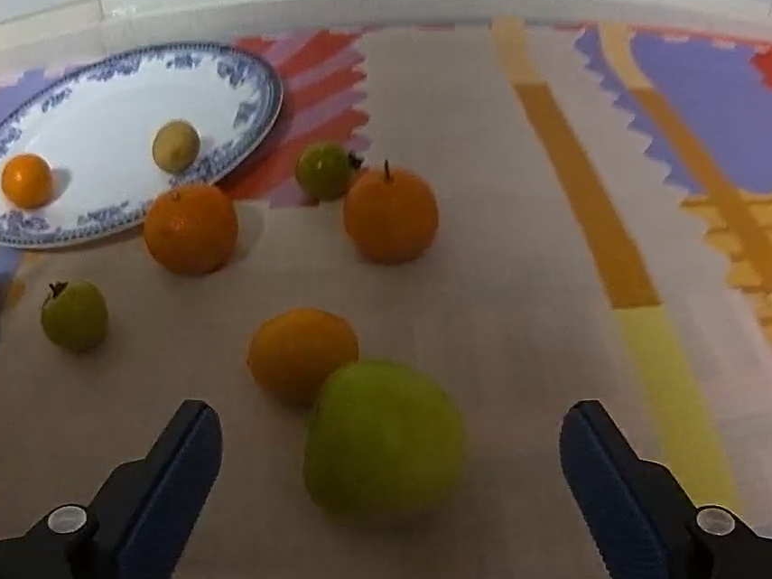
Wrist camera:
Express, in the camera's frame, the shift needed to bring the large green apple at [385, 433] to the location of the orange at [190, 229]: left/right, up/down, forward/back.
1) right: 79 mm, up: 55 mm and forward: 79 mm 2) right: 79 mm, down: 55 mm and forward: 79 mm 3) left: 79 mm, up: 55 mm and forward: 79 mm 4) left: 79 mm, down: 55 mm and forward: 79 mm
=> 3
Would the blue-rimmed white plate at [94, 123] need to be nudged right or left to be horizontally centred in the image?
1) left 2) right
=> 2
The large green apple is the goal; which way does the blue-rimmed white plate at [94, 123] move relative to the camera: farther or closer?
1) closer 2) farther
=> 1
Is the large green apple too broad to fit between fingers with a 60 mm opening?
1) No 2) Yes
=> 1
Take the blue-rimmed white plate at [94, 123] as the reference point: in the frame, is the large green apple up or down from it?
1) up 2) down
=> 2
